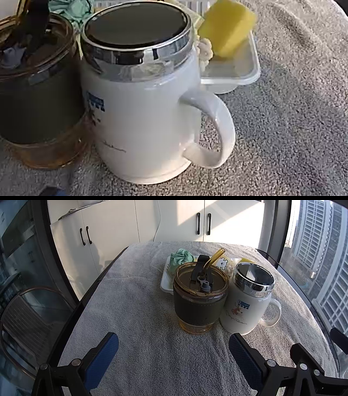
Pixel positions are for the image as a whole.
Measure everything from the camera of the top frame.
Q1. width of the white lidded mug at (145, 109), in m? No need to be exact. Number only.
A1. 0.08

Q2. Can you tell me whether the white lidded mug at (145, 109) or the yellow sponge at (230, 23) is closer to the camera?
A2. white lidded mug

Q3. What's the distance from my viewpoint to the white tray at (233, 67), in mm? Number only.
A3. 385

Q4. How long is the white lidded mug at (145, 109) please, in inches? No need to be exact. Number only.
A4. 5

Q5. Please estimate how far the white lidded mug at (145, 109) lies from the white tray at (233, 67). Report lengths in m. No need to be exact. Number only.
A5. 0.19

